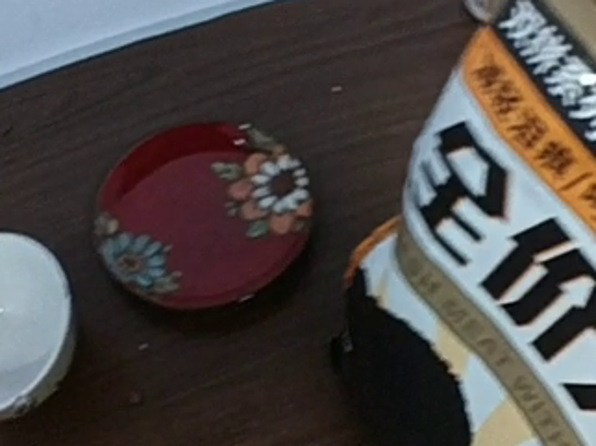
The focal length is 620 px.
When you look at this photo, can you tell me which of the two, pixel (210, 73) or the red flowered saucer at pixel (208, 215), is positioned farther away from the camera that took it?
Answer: pixel (210, 73)
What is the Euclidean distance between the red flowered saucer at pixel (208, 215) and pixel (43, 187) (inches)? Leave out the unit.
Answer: 5.6
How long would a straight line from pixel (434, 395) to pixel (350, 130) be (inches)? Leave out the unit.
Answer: 11.8
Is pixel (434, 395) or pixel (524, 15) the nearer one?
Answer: pixel (524, 15)
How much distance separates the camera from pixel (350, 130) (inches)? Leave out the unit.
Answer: 19.6
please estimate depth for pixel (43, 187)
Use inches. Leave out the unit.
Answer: 18.6
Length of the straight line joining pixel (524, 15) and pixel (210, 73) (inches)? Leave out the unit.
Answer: 15.8
